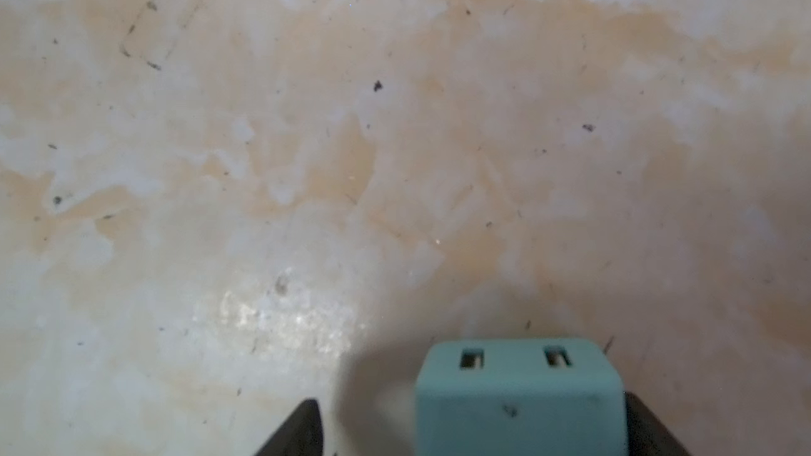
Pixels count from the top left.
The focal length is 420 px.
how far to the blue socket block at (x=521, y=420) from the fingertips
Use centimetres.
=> 2.6 centimetres.
